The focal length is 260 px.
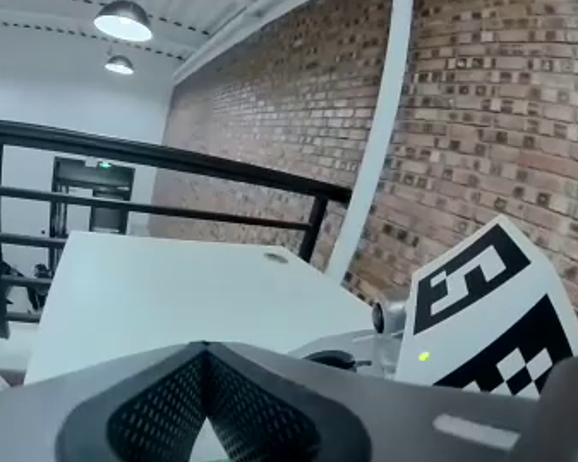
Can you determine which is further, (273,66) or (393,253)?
(273,66)

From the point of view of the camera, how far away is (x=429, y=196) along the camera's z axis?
1.138 metres

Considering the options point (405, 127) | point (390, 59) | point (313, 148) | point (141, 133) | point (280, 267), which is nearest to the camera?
point (280, 267)

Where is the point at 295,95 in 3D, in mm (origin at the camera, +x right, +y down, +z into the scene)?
(93, -1019, 1866)

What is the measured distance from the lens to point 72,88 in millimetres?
3777

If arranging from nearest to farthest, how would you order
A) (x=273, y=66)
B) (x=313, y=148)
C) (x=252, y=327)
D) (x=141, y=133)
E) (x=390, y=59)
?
1. (x=252, y=327)
2. (x=390, y=59)
3. (x=313, y=148)
4. (x=273, y=66)
5. (x=141, y=133)

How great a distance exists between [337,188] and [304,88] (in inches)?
35.79

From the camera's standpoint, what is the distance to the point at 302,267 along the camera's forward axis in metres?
0.695

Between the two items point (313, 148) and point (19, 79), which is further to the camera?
point (19, 79)

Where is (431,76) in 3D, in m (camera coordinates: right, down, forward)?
(0.707, -0.694, 1.111)

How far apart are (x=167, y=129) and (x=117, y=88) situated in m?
1.522

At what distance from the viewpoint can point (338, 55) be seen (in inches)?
60.44

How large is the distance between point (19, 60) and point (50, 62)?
0.712 metres

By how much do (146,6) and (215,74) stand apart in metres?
1.651

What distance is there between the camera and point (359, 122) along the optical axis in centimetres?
142.8

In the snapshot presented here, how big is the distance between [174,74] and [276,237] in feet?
16.977

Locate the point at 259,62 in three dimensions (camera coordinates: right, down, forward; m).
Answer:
(-0.203, -1.656, 2.288)

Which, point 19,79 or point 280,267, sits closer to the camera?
point 280,267

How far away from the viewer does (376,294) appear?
4.237 ft

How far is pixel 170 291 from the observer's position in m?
0.391

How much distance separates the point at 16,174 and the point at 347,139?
260.51 inches

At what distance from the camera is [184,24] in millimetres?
3371

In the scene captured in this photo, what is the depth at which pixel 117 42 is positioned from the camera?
3983 millimetres
